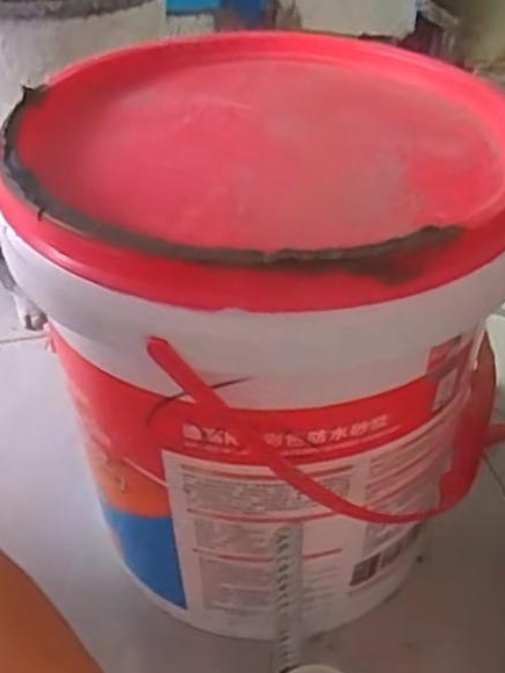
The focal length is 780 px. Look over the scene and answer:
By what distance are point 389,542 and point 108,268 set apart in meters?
0.286

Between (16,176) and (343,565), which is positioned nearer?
(16,176)

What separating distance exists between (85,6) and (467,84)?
56.8 cm

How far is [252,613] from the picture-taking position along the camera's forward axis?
53.9 centimetres

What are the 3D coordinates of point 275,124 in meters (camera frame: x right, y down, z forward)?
(0.015, -0.133, 0.504)

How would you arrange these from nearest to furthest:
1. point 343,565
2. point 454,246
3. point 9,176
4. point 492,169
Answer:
point 454,246 < point 9,176 < point 492,169 < point 343,565

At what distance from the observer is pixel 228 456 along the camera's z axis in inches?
17.15

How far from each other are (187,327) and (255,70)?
0.886 feet

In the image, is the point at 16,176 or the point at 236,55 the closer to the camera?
the point at 16,176

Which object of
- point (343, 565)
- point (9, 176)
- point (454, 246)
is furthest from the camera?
point (343, 565)

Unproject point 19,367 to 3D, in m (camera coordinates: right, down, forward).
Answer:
(-0.246, 0.034, 0.833)

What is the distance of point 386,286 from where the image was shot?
14.02 inches

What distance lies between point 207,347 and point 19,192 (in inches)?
4.94

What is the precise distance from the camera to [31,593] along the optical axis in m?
0.295

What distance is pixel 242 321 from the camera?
0.358 m

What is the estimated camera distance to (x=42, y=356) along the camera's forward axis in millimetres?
832

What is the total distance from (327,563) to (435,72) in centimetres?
33.8

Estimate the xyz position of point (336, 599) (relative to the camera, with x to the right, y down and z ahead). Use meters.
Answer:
(0.061, 0.191, 0.549)

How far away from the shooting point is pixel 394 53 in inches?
21.82

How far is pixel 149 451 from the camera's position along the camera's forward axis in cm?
45.8

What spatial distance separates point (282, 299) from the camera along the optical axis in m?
0.350

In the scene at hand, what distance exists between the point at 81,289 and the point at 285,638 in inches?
10.41

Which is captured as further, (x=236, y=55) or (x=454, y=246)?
(x=236, y=55)
